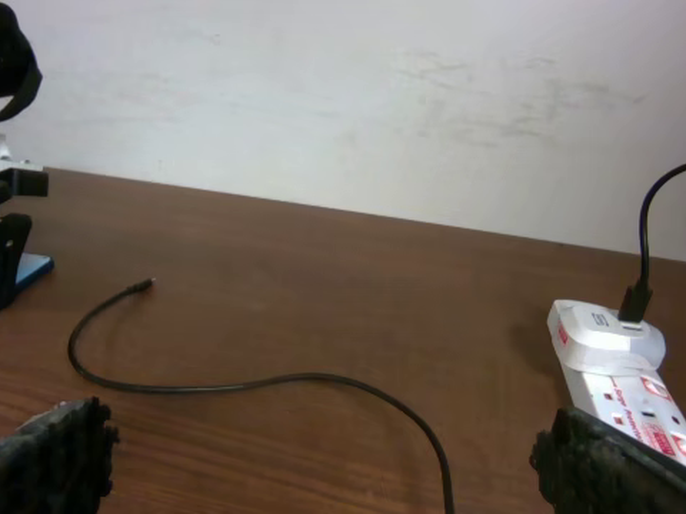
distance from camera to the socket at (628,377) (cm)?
34.3 centimetres
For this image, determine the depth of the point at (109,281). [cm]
43.4 centimetres
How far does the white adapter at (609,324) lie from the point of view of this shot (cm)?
34.4 centimetres
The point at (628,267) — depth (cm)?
56.6 centimetres
